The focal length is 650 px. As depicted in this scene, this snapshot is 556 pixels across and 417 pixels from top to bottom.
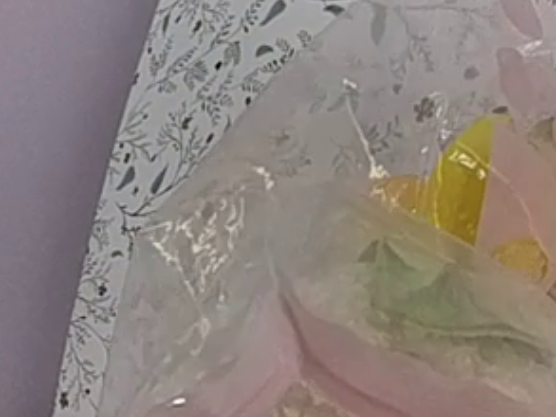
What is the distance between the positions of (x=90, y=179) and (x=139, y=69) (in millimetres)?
137

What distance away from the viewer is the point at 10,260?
652 millimetres

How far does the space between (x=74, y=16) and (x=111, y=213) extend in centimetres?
24.6

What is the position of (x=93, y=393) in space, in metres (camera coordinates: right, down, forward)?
(-0.175, 0.175, 0.581)

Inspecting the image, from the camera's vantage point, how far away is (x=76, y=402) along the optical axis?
598mm

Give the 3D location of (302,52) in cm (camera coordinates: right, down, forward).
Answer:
(1.8, -11.9, 48.5)

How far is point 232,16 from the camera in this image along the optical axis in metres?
0.60

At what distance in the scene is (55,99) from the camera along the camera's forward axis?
0.70m

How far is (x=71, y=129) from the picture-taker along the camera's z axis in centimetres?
70.9

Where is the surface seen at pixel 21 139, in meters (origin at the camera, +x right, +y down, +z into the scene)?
(-0.279, -0.071, 0.666)

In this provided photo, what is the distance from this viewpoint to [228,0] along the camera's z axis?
615 millimetres

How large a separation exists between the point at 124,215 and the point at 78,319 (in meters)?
0.12

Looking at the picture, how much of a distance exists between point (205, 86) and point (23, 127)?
0.737ft

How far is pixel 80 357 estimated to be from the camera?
616 millimetres

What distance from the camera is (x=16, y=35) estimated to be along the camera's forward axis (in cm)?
66.2

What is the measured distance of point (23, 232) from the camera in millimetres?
665
